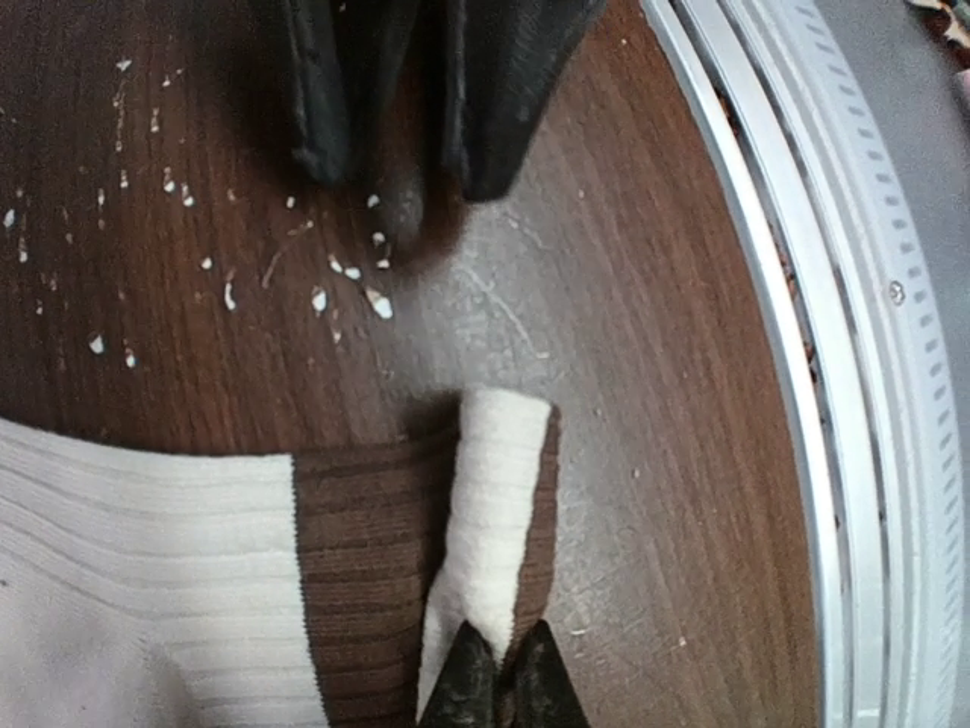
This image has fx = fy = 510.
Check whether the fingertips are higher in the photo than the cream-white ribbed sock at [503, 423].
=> No.
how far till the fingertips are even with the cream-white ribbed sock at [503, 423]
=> 0.9 centimetres.
